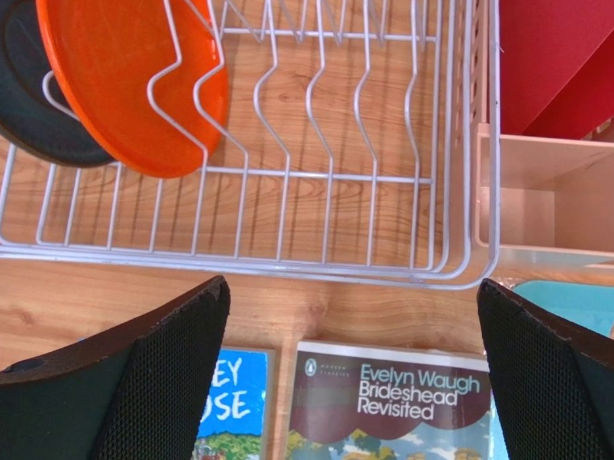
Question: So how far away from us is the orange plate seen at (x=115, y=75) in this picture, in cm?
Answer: 25.3 cm

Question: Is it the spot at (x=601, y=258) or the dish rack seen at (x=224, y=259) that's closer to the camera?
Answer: The spot at (x=601, y=258)

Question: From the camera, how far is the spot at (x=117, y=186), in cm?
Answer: 33.9 cm

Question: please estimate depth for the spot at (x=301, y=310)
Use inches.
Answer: 12.1 in

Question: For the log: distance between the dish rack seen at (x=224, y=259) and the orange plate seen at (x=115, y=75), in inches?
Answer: 5.3 in

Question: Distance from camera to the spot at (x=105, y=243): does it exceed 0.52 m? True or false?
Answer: False

